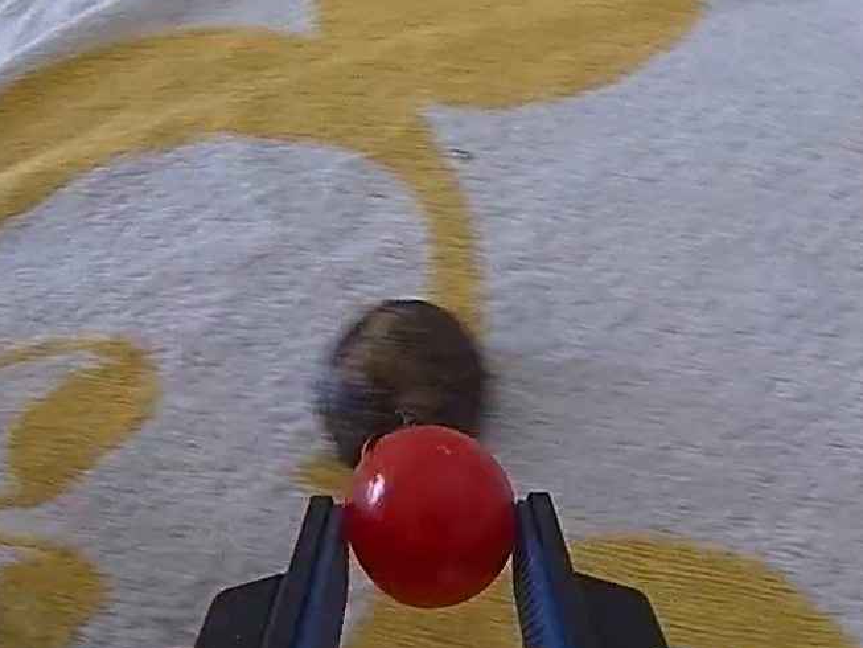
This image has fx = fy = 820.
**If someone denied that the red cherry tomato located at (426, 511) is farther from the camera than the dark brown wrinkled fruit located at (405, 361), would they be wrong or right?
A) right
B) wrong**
A)

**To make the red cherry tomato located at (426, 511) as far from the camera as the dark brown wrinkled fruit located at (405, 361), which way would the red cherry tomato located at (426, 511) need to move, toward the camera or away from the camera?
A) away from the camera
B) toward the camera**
A)

